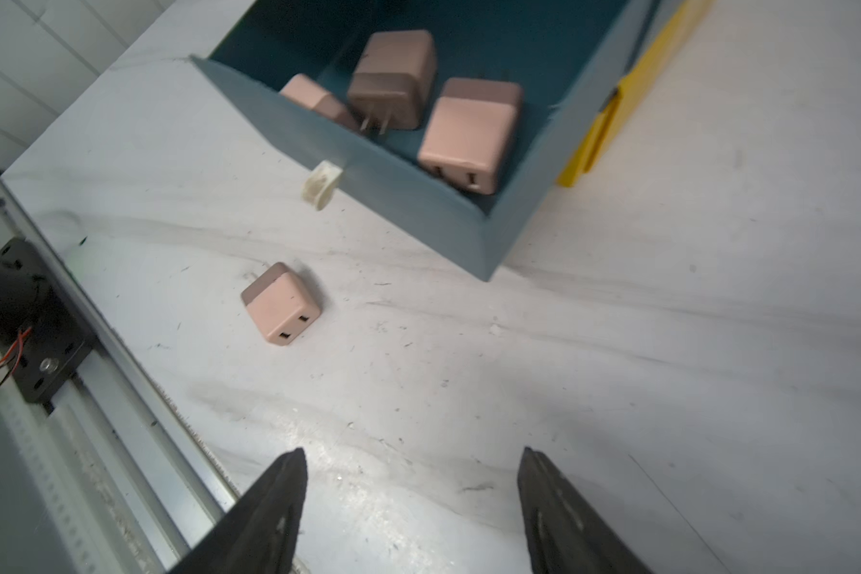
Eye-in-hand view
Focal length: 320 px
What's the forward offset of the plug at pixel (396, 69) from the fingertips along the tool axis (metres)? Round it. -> 0.14
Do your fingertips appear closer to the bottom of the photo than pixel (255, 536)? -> no
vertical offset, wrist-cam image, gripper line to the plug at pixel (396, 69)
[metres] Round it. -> up by 0.11
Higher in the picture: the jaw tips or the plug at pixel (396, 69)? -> the plug at pixel (396, 69)
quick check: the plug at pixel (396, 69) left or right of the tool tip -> left
